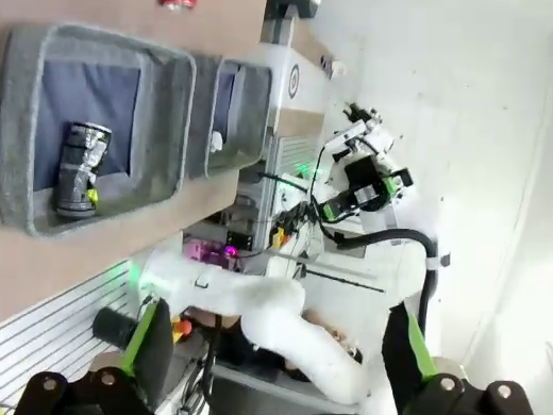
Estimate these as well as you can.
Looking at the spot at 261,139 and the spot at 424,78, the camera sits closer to the spot at 261,139.
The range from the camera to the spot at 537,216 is 274 cm.
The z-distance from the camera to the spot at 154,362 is 11 cm.
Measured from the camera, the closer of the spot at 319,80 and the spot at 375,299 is the spot at 319,80.
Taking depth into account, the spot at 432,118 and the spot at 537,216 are 126 cm apart.
